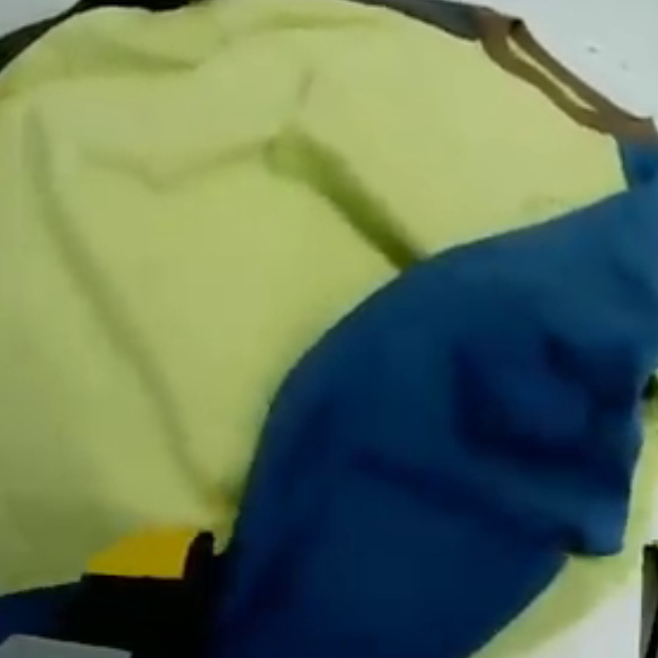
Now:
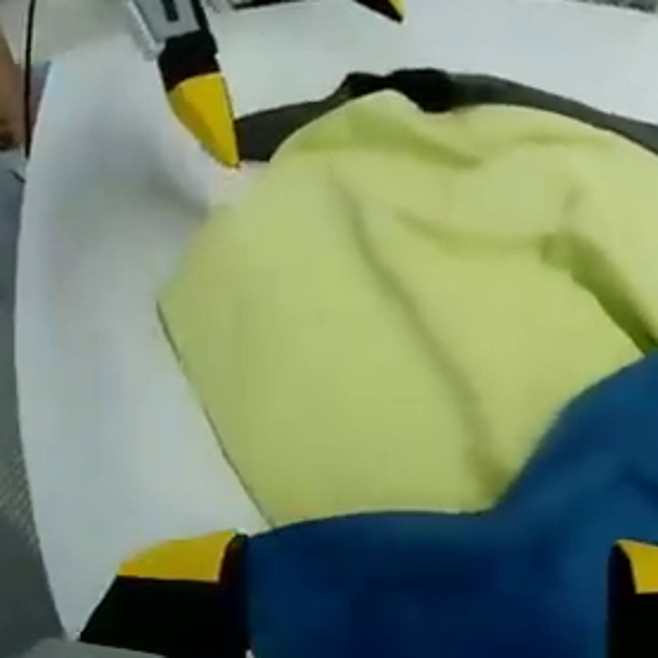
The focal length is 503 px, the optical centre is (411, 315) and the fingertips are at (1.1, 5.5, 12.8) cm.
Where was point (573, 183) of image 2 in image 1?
[308, 66]
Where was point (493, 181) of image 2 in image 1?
[207, 81]
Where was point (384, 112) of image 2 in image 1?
[93, 30]
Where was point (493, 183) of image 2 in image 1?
[206, 83]
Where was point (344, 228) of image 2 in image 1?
[31, 180]
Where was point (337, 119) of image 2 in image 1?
[43, 48]
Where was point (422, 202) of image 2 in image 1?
[116, 125]
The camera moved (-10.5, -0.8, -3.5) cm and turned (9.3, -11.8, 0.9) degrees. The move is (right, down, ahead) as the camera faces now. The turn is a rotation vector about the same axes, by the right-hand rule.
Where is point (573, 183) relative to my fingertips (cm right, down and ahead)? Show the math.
In image 1: (308, 66)
Lens distortion: too large to triangulate
Estimated depth ≈ 27.6 cm
Right of the camera ≈ 9.5 cm
Down from the camera ≈ -7.7 cm
From the fingertips = (right, down, depth) - fingertips = (9.5, -7.7, 27.6) - (1.1, 5.5, 12.8) = (8.4, -13.2, 14.8) cm
Between the fingers? no
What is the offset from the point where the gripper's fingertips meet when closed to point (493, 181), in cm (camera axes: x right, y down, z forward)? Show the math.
In image 1: (207, 81)
Lens distortion: too large to triangulate
Estimated depth ≈ 27.1 cm
Right of the camera ≈ 4.6 cm
Down from the camera ≈ -7.5 cm
From the fingertips = (right, down, depth) - fingertips = (4.6, -7.5, 27.1) - (1.1, 5.5, 12.8) = (3.5, -13.0, 14.3) cm
Between the fingers? no
